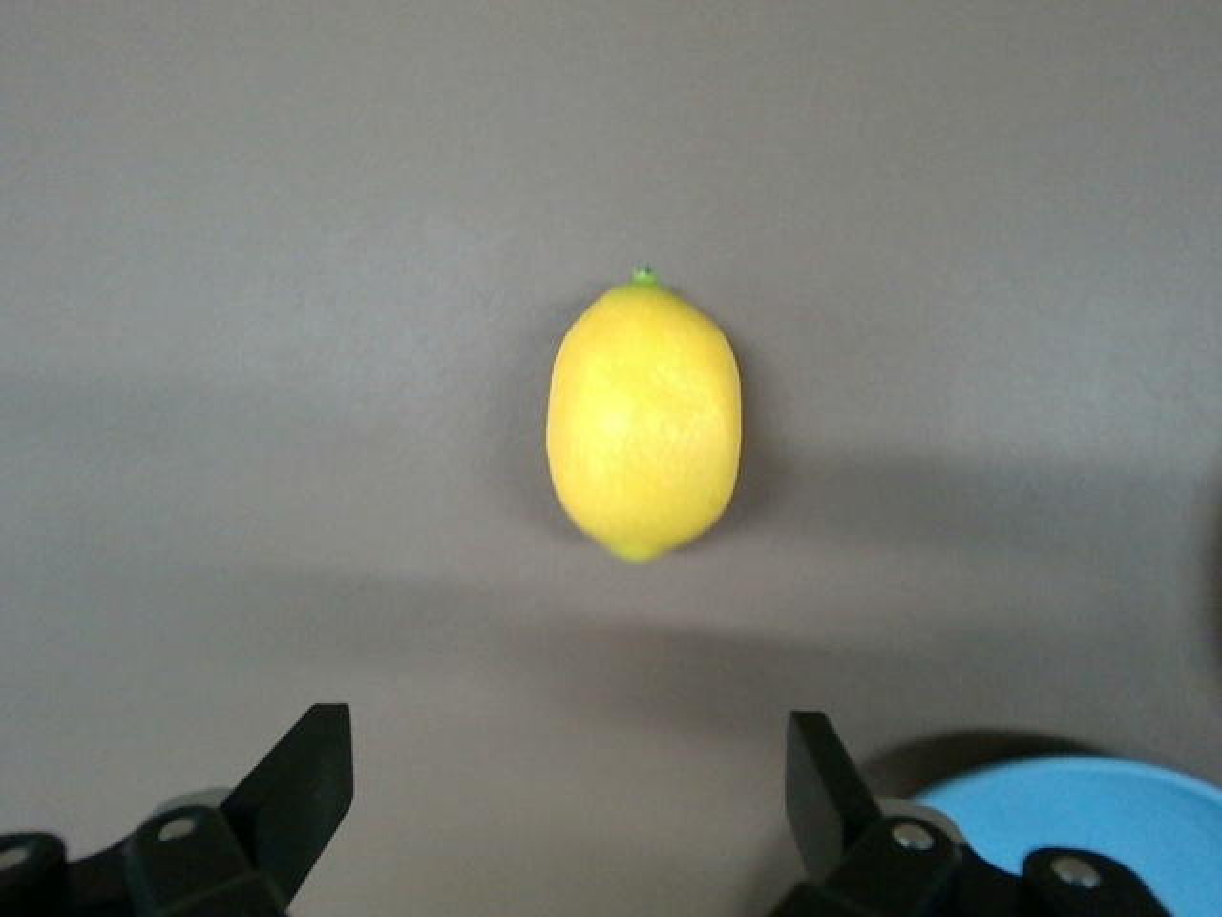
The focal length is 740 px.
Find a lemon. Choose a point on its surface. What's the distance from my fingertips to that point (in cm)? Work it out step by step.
Where the fingertips would meet: at (570, 746), depth ≈ 16.4 cm
Lemon: at (646, 400), depth ≈ 21.9 cm
Forward = object depth - fingertip depth = 21.9 - 16.4 = 5.5 cm
Right of the fingertips ≈ 1.9 cm
Down from the fingertips ≈ -8.2 cm
Distance = √(forward² + right² + down²) = √(5.5² + 1.9² + (-8.2)²) = 10.1 cm
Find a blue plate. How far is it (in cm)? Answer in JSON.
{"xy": [1148, 816], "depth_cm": 26.0}
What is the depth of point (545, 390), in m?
0.274
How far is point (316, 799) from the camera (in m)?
0.133
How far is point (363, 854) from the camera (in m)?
0.291
